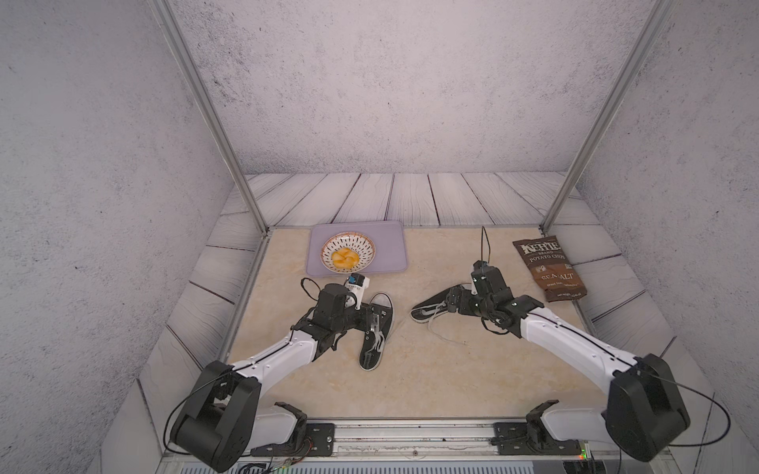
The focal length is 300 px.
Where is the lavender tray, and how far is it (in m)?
(336, 249), 1.145 m
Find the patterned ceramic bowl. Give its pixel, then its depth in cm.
(347, 252), 110.4 cm
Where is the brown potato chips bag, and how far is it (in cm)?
(544, 256), 109.7 cm
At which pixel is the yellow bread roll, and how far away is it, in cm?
(345, 258), 108.1 cm
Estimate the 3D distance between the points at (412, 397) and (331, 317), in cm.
35.1
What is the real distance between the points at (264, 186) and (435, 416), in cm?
95.7
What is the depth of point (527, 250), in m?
1.129
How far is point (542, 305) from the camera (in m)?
0.600
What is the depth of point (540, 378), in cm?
83.5
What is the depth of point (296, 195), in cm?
115.2
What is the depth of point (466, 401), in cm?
81.1
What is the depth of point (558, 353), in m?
0.528
